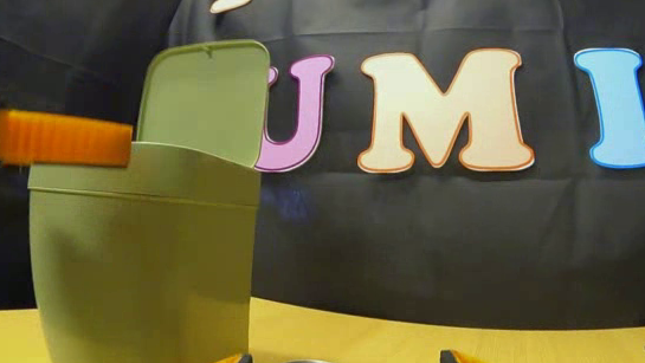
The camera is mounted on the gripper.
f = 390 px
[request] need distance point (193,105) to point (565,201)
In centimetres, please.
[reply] Approximately 67.5 cm.
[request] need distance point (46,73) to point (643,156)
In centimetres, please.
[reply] Approximately 142.9 cm.
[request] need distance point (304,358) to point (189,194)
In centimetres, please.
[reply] Approximately 39.6 cm.
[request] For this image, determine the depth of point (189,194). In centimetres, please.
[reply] Approximately 28.4 cm.
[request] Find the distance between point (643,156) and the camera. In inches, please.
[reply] Approximately 21.5 in.
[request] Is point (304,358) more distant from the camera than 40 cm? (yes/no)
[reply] Yes.
